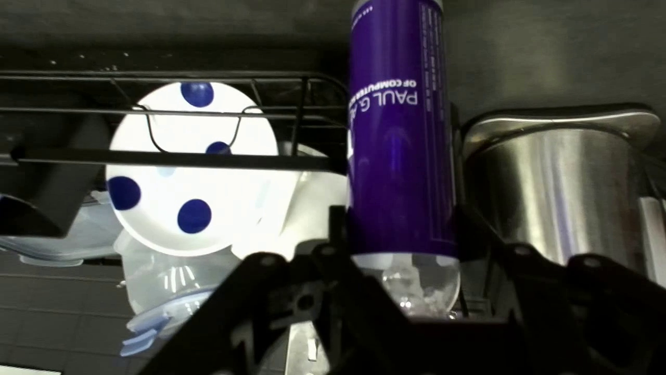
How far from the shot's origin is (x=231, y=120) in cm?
31.0

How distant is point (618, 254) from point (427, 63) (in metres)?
0.265

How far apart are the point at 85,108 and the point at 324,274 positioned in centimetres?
25.3

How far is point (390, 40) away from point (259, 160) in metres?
0.113

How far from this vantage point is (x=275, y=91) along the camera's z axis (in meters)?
0.290

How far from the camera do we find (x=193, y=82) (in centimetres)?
28.7

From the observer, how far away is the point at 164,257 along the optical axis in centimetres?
35.3

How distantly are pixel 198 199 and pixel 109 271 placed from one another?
14.39 inches

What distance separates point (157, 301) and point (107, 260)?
24.0cm

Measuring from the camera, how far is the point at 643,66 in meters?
0.297

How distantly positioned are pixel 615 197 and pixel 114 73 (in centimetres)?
41.5

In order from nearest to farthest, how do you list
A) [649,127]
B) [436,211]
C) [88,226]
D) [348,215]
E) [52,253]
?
[436,211] < [348,215] < [649,127] < [88,226] < [52,253]

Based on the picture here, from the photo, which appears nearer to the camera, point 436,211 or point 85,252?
point 436,211

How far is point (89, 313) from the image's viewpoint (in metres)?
0.558

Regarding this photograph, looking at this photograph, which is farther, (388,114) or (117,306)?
(117,306)

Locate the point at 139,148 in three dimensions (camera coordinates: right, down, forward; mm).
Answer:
(-161, -33, 316)

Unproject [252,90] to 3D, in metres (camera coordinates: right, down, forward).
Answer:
(-0.064, -0.076, 0.298)

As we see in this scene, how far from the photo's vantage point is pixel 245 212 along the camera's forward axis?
0.987 ft

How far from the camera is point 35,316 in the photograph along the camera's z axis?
1.873 ft

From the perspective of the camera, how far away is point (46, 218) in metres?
0.251

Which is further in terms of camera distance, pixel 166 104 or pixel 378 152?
pixel 166 104

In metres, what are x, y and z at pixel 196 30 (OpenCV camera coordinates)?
(-0.109, -0.125, 0.304)

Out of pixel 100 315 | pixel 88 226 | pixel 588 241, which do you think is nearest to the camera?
pixel 588 241
